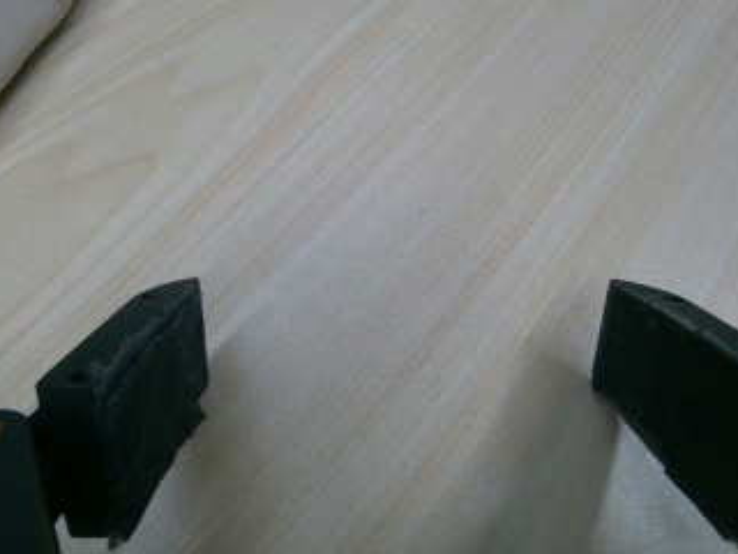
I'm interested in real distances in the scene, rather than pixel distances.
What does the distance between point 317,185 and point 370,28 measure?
0.064m

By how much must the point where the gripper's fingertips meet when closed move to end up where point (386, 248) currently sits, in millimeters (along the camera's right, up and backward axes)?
(-3, 14, -7)

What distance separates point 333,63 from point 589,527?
0.443ft

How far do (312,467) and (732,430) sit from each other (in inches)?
2.70

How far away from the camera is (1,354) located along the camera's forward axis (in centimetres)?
10.5

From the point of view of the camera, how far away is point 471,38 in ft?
0.516

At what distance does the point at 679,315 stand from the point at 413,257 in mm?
58

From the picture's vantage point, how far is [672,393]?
0.075 meters

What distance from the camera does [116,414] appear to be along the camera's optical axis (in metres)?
0.061

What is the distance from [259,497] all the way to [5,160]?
0.363 ft

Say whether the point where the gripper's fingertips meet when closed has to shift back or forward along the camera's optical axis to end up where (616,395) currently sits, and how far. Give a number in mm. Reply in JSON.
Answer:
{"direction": "back", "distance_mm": 26}

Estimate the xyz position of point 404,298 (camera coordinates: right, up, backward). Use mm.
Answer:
(8, -5, -115)

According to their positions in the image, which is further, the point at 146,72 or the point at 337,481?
the point at 146,72

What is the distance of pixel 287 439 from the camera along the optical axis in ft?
0.327

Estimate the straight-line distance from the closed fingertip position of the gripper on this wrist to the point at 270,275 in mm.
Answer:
31

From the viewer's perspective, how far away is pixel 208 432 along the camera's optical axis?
0.100 metres

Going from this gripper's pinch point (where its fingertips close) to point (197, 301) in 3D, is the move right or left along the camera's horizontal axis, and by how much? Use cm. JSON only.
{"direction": "left", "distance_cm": 3.6}

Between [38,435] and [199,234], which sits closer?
[38,435]

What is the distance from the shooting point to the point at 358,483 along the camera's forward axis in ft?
0.316

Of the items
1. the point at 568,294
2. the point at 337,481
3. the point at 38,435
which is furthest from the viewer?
the point at 568,294

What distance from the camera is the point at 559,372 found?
10.8cm

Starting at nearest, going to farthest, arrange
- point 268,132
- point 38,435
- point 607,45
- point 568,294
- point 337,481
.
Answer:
point 38,435
point 337,481
point 568,294
point 268,132
point 607,45

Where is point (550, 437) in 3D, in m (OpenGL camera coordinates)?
(0.036, -0.032, -0.101)

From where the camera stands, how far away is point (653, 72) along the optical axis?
152mm

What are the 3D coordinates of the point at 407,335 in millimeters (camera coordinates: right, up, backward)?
(8, -13, -111)

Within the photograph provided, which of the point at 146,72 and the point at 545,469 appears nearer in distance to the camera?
the point at 545,469

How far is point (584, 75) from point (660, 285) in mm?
70
